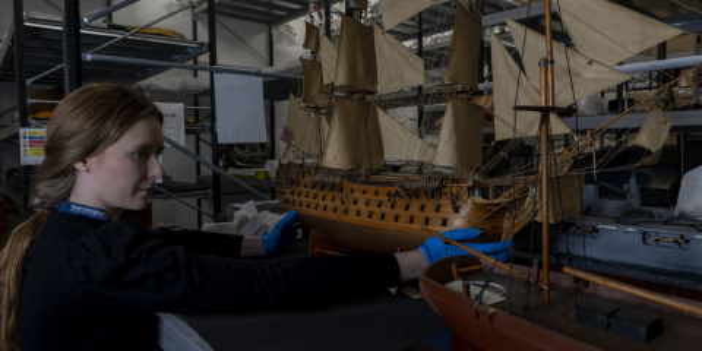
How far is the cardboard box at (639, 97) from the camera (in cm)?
341.4
